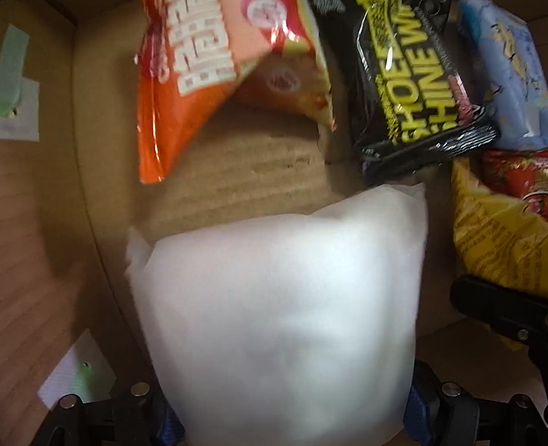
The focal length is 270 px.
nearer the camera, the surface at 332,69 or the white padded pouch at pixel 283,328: the white padded pouch at pixel 283,328
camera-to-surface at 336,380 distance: 2.5 inches
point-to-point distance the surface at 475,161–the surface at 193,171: 4.9 inches
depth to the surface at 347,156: 3.7 inches
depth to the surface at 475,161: 3.9 inches
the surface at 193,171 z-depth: 3.6 inches
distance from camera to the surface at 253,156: 3.6 inches
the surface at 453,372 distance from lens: 3.9 inches
